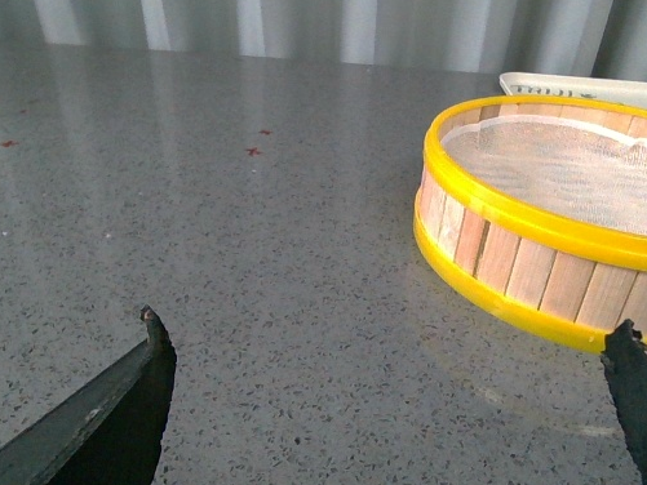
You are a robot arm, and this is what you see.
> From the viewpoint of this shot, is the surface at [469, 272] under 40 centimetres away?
yes
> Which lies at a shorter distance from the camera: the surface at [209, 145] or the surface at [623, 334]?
surface at [623, 334]
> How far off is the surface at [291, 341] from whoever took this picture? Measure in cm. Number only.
26
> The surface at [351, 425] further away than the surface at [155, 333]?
yes
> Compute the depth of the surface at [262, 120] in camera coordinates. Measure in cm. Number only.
53
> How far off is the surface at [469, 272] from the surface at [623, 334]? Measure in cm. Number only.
19
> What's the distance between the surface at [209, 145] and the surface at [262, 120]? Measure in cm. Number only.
8
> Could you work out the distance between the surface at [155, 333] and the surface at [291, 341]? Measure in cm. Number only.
16
